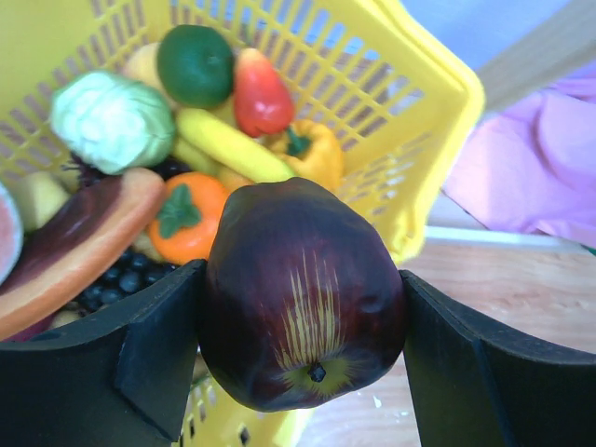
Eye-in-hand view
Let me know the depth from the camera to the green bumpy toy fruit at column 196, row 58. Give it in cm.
32.1cm
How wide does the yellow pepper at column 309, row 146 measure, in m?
0.076m
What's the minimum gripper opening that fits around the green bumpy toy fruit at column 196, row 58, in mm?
68mm
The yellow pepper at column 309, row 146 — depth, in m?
0.362m
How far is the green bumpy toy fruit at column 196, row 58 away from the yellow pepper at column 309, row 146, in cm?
13.0cm
